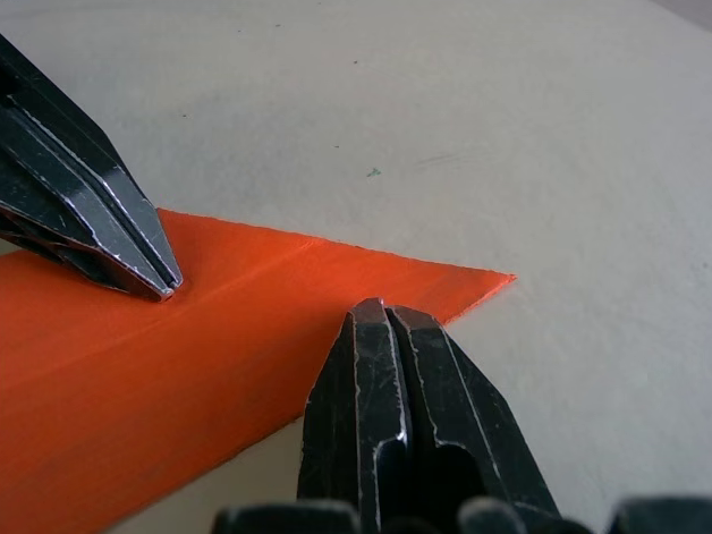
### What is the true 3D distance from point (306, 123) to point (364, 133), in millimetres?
22 millimetres

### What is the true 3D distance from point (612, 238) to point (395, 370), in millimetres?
98 millimetres

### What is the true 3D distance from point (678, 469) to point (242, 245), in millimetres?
112 millimetres

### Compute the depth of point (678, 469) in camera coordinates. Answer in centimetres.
8.9 centimetres

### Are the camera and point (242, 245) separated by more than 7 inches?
no

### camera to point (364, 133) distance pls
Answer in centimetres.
16.0 centimetres

